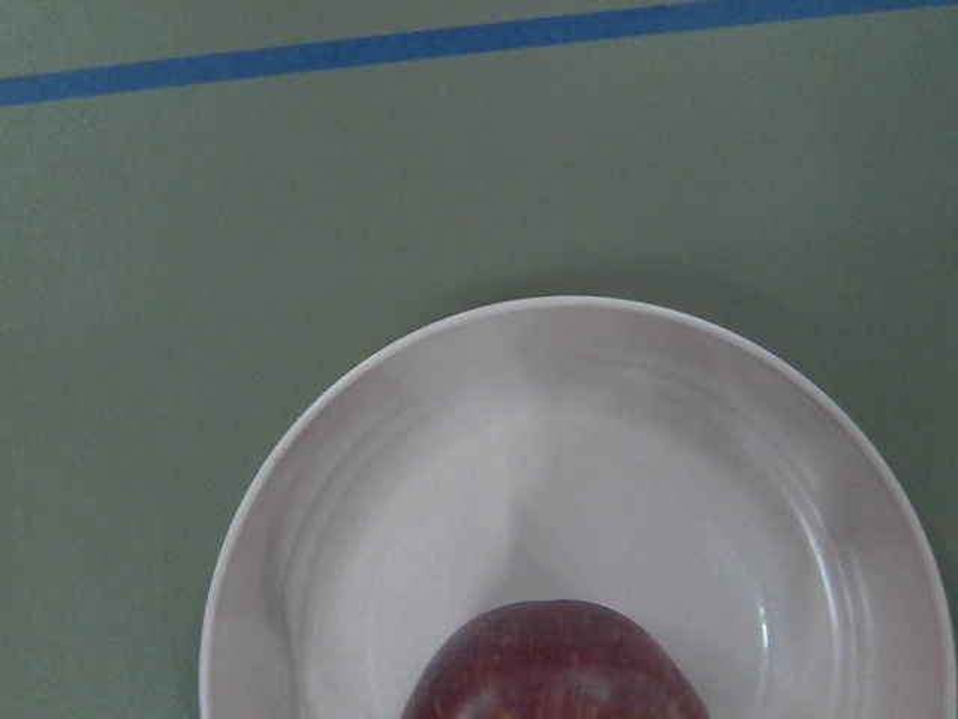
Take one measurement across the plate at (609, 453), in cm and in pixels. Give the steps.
Actual span ≈ 18.3 cm
Edges: (240, 507), (909, 507)
Span in the image = 909 - 240 = 669 px
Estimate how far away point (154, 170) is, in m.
0.232
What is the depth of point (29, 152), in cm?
23.3
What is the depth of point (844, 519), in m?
0.197
